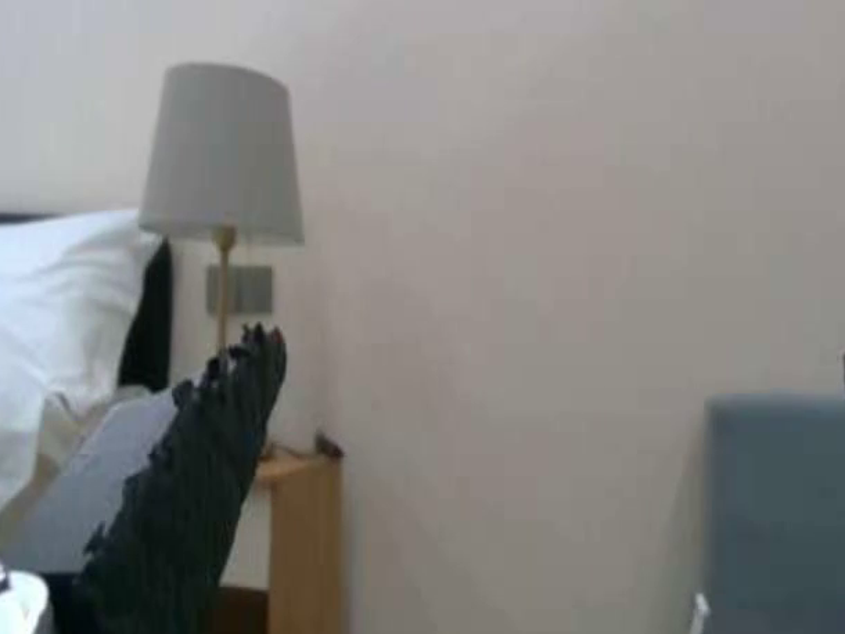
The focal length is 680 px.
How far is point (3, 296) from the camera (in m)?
1.413
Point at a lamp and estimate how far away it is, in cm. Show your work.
Pixel: (220, 183)
Endpoints: (141, 212), (299, 199)
Span in pixels = sqrt((299 - 141)^2 + (212 - 199)^2) = 159 px
Real span ≈ 30.0 cm
Distance = focal length * real span / span in pixels = 680 * 30.0 / 159 = 128.3 cm
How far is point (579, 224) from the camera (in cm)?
154.0
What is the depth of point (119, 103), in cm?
169.6
